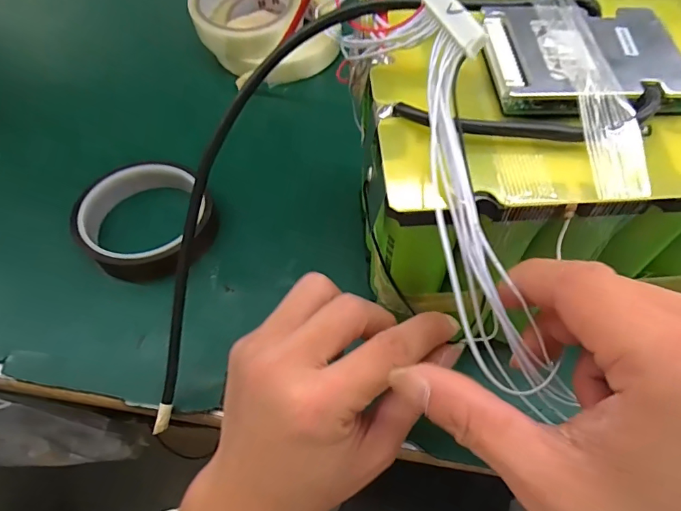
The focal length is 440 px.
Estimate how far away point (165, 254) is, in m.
0.299
